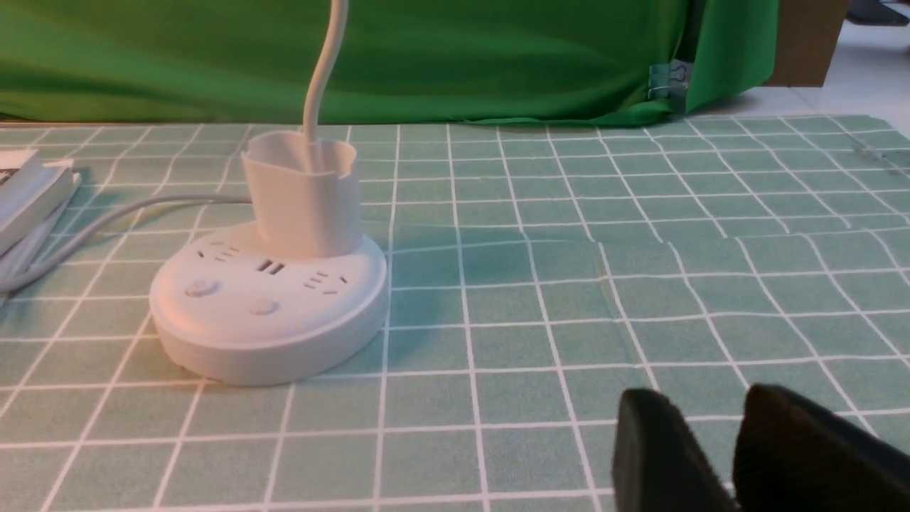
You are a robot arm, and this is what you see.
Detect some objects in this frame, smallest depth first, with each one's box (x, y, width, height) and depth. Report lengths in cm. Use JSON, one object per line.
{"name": "white round power strip", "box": [150, 223, 239, 163], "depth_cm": 34.7}
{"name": "white power adapter", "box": [149, 0, 240, 385], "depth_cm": 35.9}
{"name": "green cloth", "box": [0, 0, 777, 125], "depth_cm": 61.2}
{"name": "brown cardboard box", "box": [765, 0, 85, 87], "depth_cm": 69.7}

